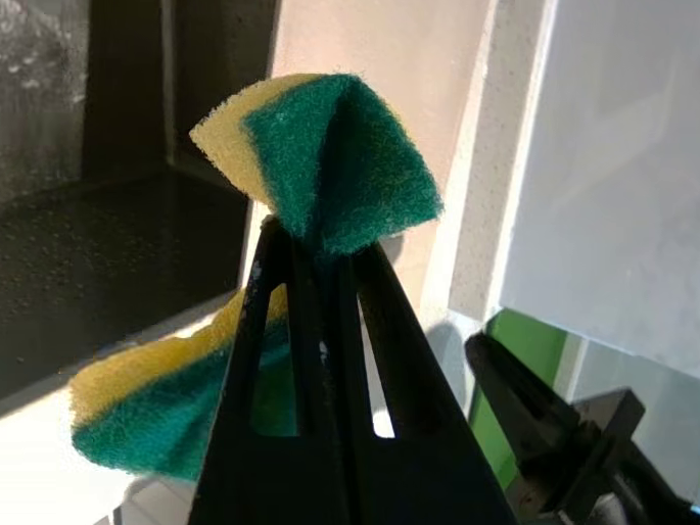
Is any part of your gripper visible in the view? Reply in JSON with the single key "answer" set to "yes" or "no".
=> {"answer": "yes"}
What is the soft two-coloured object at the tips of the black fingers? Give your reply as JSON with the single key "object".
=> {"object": "sponge"}
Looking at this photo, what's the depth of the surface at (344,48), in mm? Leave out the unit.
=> 428
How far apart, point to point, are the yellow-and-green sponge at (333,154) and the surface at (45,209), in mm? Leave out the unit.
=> 427
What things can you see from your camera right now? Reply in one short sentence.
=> I can see two sponges, black gripper fingers, a dark basin-like recess, a pale countertop, a green panel and another black device at the lower right.
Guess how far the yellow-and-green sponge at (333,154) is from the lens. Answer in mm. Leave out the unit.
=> 126
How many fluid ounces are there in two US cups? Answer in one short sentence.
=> Two US cups hold 16 US fluid ounces.
